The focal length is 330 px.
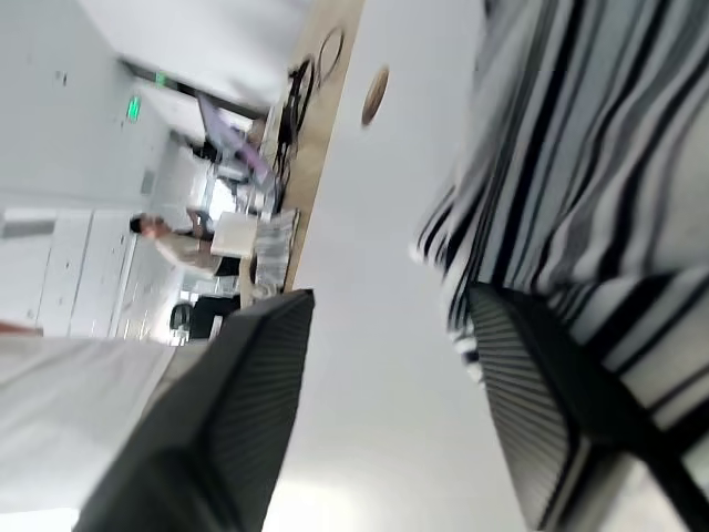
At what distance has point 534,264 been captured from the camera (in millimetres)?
107

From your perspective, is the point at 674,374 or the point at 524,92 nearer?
the point at 674,374

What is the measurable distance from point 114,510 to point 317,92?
28.28 inches

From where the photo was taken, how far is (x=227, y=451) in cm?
5.8

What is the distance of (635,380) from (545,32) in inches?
5.06

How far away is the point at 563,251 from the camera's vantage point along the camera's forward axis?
0.100 meters

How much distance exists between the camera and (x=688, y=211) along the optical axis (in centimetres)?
7.5

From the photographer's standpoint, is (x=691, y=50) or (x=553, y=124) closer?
(x=691, y=50)

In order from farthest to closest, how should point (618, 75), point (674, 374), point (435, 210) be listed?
1. point (435, 210)
2. point (618, 75)
3. point (674, 374)

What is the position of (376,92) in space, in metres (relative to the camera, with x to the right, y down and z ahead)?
(0.008, -0.172, 0.302)

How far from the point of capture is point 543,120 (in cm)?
11.8

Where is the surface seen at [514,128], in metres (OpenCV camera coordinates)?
(0.056, -0.060, 0.128)

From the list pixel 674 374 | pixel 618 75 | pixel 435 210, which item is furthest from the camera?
pixel 435 210

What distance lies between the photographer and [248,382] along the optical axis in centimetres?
6.5

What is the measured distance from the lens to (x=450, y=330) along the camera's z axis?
12.9 cm

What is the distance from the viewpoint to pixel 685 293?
0.237 ft

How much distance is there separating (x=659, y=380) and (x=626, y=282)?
2.4 cm

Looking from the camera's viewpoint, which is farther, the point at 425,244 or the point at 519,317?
the point at 425,244

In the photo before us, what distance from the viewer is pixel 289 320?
82 mm

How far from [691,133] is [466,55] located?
0.427 feet

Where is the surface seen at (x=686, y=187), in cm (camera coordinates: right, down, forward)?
(7.4, -2.2, 7.7)

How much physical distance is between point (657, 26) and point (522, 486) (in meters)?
0.126
